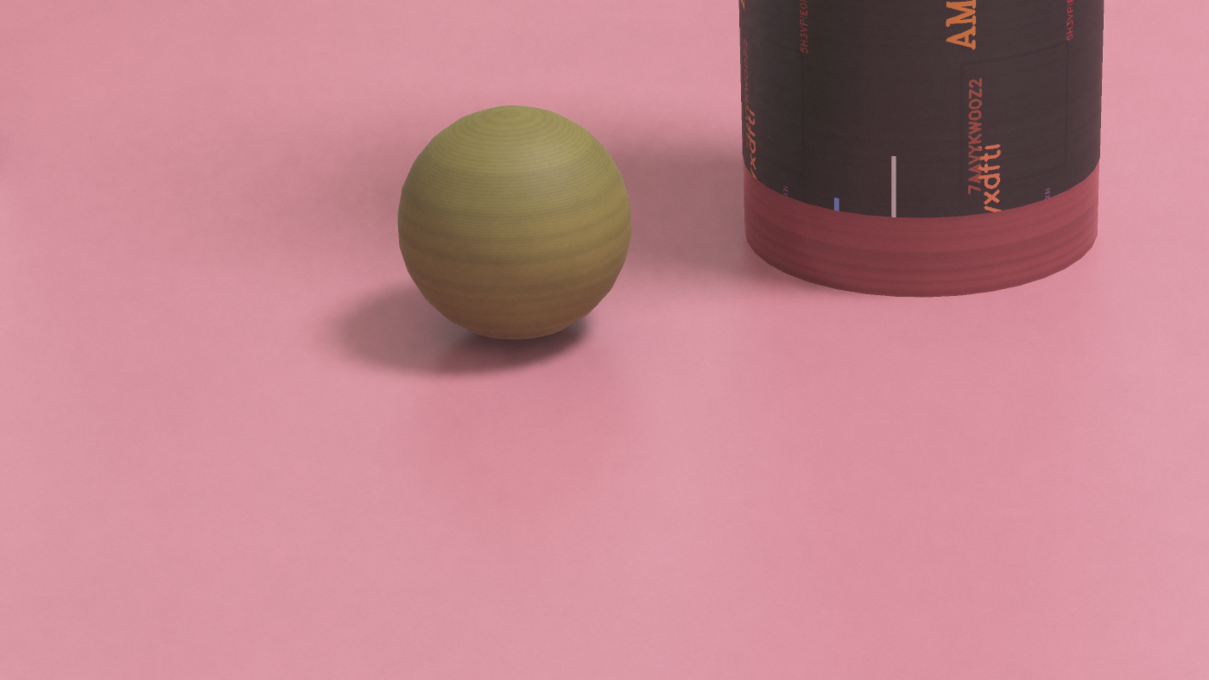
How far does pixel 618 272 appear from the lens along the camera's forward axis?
1.763ft

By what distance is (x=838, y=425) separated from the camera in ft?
1.67

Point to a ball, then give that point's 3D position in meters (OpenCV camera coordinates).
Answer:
(514, 222), at (-0.015, -0.019, 0.521)

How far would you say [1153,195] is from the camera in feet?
1.95

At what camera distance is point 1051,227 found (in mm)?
557

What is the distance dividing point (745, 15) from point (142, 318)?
0.12 m

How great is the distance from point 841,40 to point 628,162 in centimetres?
8.9

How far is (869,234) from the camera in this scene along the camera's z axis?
1.810ft

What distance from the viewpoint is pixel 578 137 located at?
531mm

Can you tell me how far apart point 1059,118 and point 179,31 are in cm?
23.4

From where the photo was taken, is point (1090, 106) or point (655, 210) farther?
point (655, 210)

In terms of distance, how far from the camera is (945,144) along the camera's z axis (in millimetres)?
543

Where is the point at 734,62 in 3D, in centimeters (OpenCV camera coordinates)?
(2.7, -5.9, 67.0)

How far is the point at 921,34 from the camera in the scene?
0.54 meters

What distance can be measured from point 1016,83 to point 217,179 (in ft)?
0.55

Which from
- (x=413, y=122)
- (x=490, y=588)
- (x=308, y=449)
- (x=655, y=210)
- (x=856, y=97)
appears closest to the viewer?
(x=490, y=588)

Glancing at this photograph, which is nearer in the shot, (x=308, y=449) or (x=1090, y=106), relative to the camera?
(x=308, y=449)

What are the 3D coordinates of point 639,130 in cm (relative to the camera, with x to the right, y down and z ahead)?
(0.7, -4.2, 63.5)
